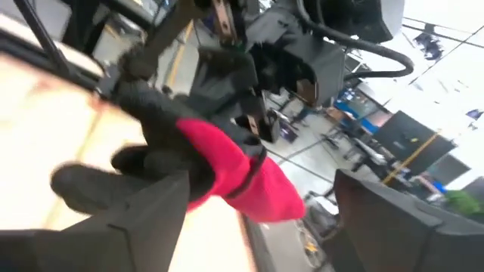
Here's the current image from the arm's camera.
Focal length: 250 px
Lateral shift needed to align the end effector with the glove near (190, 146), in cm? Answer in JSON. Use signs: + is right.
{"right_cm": -4.1}

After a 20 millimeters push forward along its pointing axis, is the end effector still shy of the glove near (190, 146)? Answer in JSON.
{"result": true}

